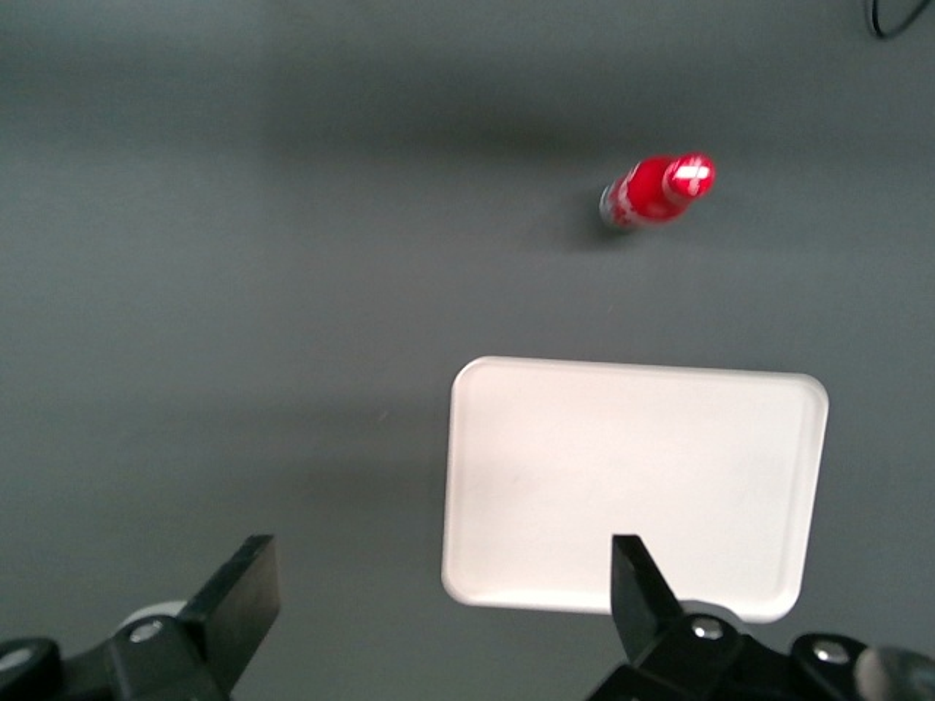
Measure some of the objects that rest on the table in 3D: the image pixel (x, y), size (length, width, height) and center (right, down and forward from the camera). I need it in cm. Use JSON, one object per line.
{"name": "red bottle", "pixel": [659, 189], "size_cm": [4.2, 4.2, 18.4], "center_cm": [13.8, -12.4, 45.4]}

